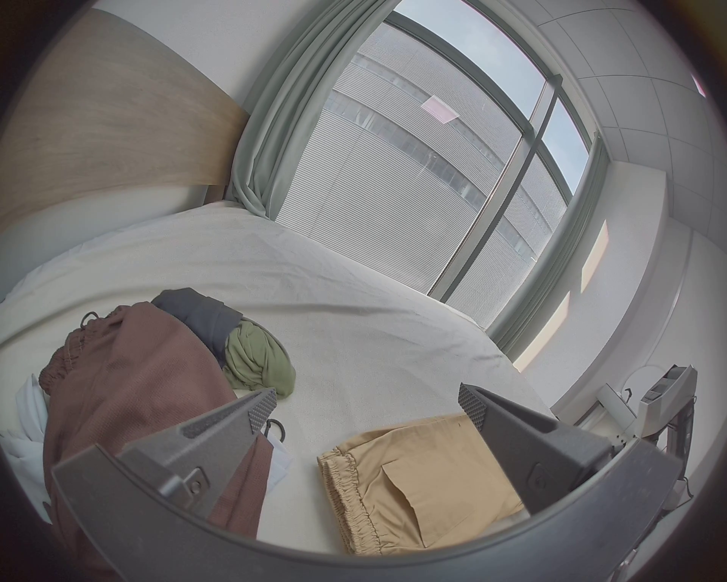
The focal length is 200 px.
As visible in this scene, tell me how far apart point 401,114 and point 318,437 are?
1499 millimetres

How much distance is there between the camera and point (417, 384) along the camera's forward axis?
0.442m

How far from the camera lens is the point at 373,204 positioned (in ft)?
3.879

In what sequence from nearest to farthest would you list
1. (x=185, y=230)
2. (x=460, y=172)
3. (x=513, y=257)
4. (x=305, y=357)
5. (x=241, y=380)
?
(x=241, y=380) → (x=305, y=357) → (x=185, y=230) → (x=460, y=172) → (x=513, y=257)

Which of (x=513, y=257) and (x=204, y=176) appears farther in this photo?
(x=513, y=257)

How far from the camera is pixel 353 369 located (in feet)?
1.280

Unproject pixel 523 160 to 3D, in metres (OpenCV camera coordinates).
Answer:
(1.218, -0.989, 1.048)

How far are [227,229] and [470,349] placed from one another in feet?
3.789

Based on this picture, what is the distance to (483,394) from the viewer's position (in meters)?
0.077

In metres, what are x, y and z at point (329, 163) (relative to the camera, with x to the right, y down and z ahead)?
(-0.194, -0.745, 1.020)

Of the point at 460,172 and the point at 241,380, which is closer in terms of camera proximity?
the point at 241,380

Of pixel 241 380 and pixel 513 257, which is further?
pixel 513 257

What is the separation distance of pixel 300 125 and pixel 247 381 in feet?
3.547

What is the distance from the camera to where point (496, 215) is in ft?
3.967

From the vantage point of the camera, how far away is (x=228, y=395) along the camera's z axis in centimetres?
18.8

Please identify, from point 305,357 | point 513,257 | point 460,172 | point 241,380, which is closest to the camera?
point 241,380

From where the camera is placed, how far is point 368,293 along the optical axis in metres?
0.809

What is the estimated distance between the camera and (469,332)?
112.4 cm

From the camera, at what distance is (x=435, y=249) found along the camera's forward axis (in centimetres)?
141.5

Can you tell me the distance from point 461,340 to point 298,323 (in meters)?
0.810

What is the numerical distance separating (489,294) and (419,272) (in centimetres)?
70.8

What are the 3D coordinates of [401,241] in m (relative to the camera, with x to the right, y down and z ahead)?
(0.267, -0.341, 1.333)

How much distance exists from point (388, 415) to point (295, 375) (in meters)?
0.185
